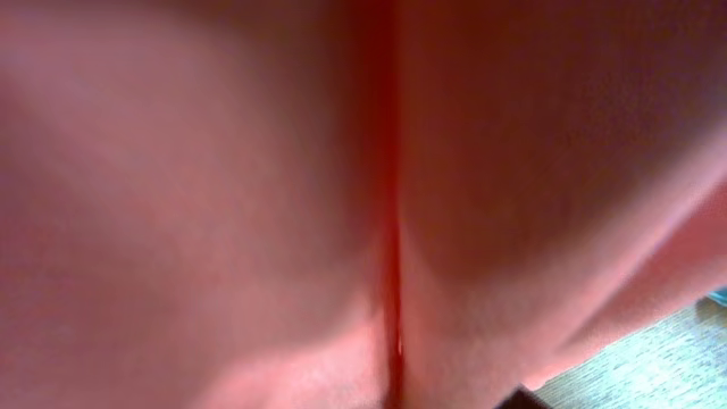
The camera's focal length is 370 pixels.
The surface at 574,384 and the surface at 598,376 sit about 1.9 cm from each other.
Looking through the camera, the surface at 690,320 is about 28.2 cm away.
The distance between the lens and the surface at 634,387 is 26.7 cm.
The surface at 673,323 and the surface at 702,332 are 2.2 cm apart.
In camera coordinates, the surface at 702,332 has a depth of 27.9 cm.
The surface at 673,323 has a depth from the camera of 28.1 cm.
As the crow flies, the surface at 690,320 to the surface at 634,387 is 7.1 cm.
